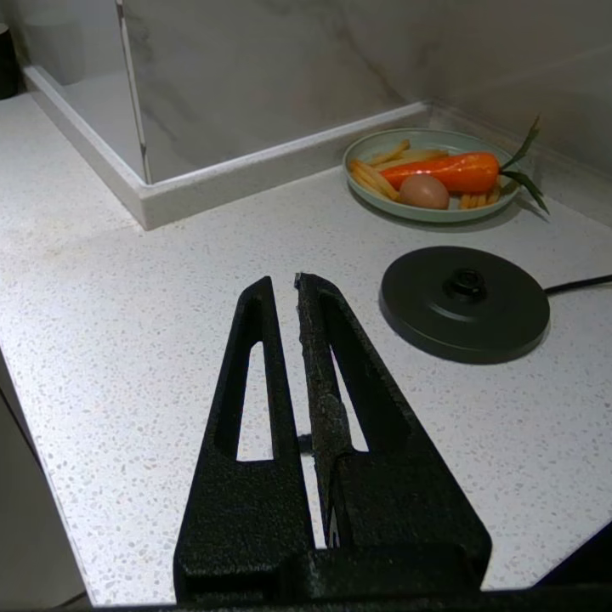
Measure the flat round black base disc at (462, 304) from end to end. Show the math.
True size ≈ 13.6 cm
Edges: (379, 291), (550, 319)
Size in the image = √((550 − 379)² + (319 − 291)²) = 173 px
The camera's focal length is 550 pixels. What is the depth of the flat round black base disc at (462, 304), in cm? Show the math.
Distance from the camera = focal length × true size / size in the image = 550 × 13.6 / 173 = 43.2 cm
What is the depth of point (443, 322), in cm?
44.2
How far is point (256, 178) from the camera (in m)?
0.617
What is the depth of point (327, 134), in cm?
64.9
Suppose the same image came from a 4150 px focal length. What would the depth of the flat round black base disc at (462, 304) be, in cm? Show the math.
Distance from the camera = focal length × true size / size in the image = 4150 × 13.6 / 173 = 326.2 cm
